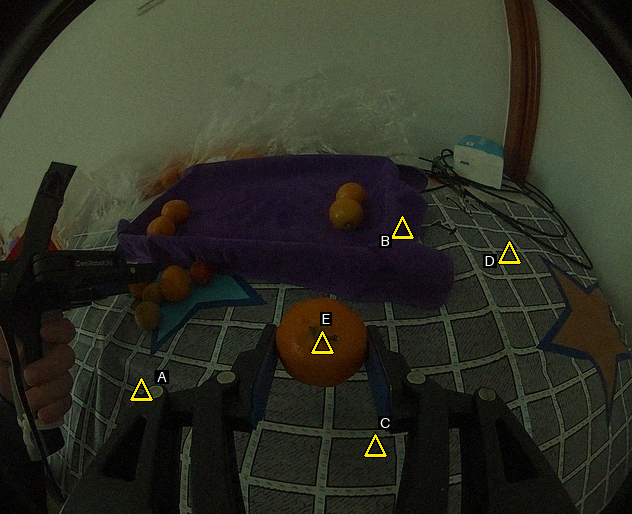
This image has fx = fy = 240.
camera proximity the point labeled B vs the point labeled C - The point labeled C.
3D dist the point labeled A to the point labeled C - 0.17 m.
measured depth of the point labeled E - 0.09 m.
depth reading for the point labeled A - 0.13 m.
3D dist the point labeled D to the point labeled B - 0.13 m.
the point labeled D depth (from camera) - 0.20 m.
